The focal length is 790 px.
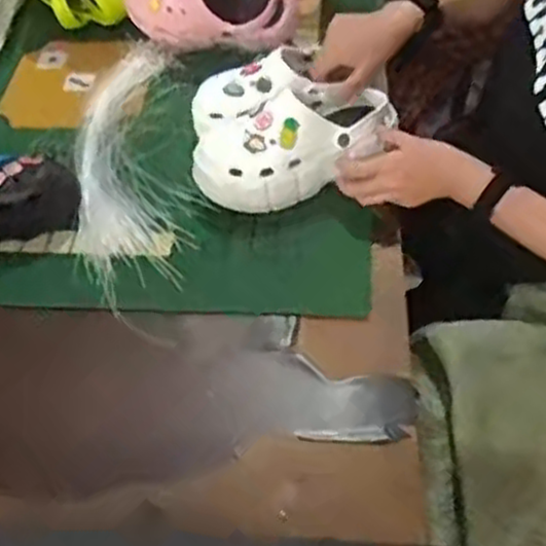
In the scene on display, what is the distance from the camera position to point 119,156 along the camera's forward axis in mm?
1066

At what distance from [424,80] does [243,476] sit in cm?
70.4

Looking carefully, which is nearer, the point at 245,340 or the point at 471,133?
the point at 245,340

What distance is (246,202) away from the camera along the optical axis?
3.175 feet

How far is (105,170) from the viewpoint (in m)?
1.04

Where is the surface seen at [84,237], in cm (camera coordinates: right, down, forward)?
(-22.9, -4.4, 96.3)

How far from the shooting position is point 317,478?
2.463 ft

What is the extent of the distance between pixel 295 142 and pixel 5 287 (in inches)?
15.10

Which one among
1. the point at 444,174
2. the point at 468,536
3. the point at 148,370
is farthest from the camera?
the point at 444,174

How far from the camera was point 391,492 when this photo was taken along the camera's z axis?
748mm

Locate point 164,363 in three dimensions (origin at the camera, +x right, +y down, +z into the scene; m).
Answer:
(-0.116, 0.096, 0.837)

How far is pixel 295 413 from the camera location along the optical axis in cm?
79.1

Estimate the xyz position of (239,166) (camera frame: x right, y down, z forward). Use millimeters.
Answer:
(-40, -127, 946)

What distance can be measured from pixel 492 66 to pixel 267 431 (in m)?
0.65

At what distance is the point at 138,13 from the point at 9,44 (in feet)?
0.70

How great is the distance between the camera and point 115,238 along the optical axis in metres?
0.96

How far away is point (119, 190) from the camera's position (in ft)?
3.34

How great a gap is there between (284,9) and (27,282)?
1.819 ft

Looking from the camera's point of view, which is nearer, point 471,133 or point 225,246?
point 225,246

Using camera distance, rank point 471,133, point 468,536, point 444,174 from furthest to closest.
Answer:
point 471,133, point 444,174, point 468,536

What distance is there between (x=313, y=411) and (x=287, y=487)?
83 millimetres

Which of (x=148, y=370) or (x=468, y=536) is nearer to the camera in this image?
(x=468, y=536)

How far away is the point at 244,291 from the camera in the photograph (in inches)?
35.33
